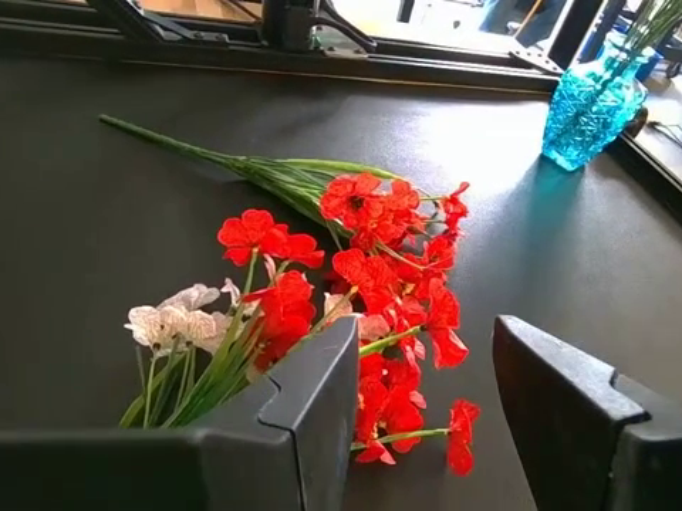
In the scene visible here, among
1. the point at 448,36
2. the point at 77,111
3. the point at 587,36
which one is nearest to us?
the point at 77,111

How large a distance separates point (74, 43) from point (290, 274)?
0.366 m

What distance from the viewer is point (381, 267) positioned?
0.239m

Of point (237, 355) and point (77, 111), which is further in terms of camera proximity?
point (77, 111)

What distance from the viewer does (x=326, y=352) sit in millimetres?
83

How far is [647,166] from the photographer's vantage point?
0.490 metres

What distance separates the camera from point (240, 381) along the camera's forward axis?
0.209 metres

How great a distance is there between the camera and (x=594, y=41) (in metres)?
2.279

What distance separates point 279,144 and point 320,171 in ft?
0.246

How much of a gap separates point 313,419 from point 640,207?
0.508m

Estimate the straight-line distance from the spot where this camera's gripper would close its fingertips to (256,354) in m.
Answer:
0.129

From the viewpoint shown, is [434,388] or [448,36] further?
[448,36]

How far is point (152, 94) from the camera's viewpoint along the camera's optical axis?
0.429 m

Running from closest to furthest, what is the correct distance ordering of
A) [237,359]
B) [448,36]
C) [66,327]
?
1. [237,359]
2. [66,327]
3. [448,36]

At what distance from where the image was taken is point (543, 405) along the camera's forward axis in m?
0.076

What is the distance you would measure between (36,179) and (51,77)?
0.141m

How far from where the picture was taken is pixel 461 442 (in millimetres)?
219

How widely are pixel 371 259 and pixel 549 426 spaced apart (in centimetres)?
17.3

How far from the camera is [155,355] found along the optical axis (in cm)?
22.3

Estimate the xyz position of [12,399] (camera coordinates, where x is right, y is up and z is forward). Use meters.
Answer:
(-0.151, -0.067, 0.229)

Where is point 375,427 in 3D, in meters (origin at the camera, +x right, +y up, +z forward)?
(0.016, -0.076, 0.202)

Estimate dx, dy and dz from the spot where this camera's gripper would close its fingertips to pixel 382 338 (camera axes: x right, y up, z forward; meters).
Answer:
(-0.003, -0.019, 0.102)

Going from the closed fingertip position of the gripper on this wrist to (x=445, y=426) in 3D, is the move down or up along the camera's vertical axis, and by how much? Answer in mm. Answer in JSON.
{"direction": "down", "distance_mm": 76}

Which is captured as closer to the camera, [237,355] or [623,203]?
[237,355]

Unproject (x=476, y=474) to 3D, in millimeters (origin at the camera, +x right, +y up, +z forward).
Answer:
(71, -115, 234)

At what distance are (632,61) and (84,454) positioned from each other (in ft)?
1.668

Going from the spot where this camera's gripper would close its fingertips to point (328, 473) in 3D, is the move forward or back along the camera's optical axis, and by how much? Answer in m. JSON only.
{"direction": "back", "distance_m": 0.032}
